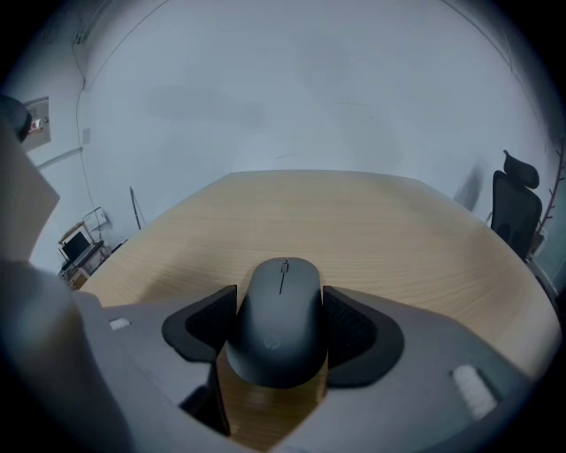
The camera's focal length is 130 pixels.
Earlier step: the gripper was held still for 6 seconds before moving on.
Using depth, how far is the light brown desk at [371, 221] from the computer mouse at [283, 323] (millimeters)? Reply in plain English.
Answer: roughly 228 mm
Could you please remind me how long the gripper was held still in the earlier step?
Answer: It was held still for 6 seconds.
nearer the camera? the point at [326, 250] or the light brown desk at [371, 221]
Reply in plain English.
Answer: The point at [326, 250] is closer to the camera.
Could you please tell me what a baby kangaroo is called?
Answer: A joey.
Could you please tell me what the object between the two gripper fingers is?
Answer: It is a dark computer mouse.
At what distance from the camera does the point at [362, 273] appear (millimeters)? Reply in plain English.
Answer: About 133 mm.
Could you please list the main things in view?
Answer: I can see a gripper, a dark computer mouse, a light wooden table, a black office chair and a pale wall.
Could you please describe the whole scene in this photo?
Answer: A gripper with black-tipped fingers is positioned around a dark computer mouse on a light wooden table. Behind the table is a plain, pale wall, with a black office chair to the right and some items near the wall on the left.
How far does the camera sit from the computer mouse at [283, 323] (millimeters)? Reply in plain English.
Answer: Close to 70 mm.
